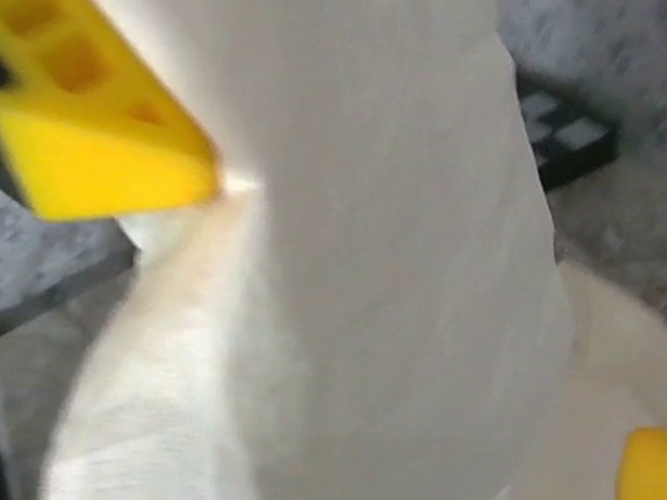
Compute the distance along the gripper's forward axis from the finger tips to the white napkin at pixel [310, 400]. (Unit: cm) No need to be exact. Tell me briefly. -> About 3 centimeters.
